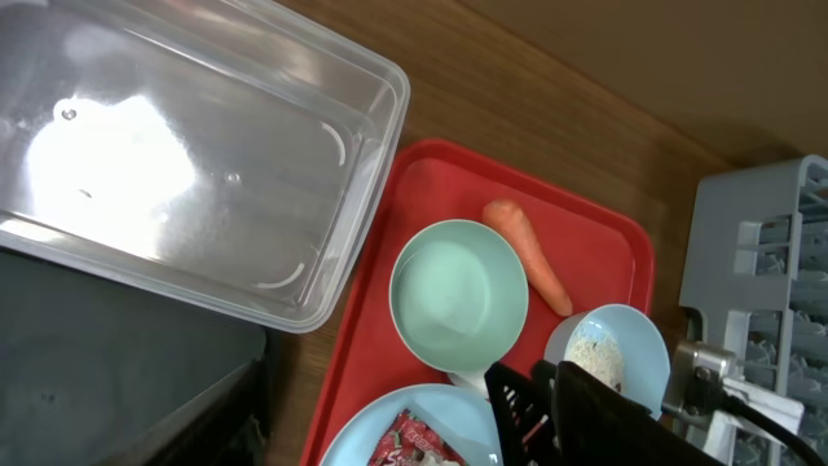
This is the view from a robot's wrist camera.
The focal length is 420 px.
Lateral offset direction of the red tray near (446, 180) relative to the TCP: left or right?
Right
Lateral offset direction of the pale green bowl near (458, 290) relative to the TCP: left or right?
Right
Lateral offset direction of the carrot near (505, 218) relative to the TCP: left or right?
Right
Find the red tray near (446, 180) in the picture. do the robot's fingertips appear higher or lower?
Lower
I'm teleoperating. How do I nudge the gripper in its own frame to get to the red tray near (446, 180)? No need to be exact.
Right by 3 centimeters / down by 6 centimeters / forward by 30 centimeters
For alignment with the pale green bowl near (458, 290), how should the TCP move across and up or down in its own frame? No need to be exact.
Right by 4 centimeters / down by 14 centimeters
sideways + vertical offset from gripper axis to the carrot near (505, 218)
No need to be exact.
Right by 8 centimeters / down by 8 centimeters
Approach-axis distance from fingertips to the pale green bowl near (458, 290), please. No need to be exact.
25 centimeters
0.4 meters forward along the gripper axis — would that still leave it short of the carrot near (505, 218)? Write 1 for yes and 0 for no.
0
